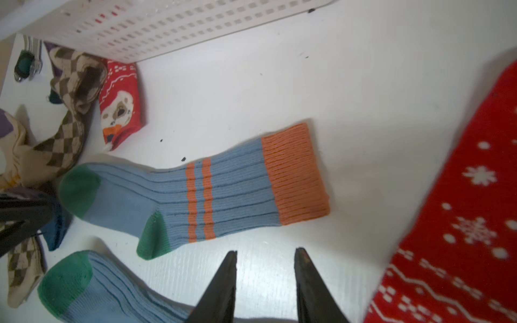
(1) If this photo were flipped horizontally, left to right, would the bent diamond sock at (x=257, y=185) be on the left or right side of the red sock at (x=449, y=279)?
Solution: right
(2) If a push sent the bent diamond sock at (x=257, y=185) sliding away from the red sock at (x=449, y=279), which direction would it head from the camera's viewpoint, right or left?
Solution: left
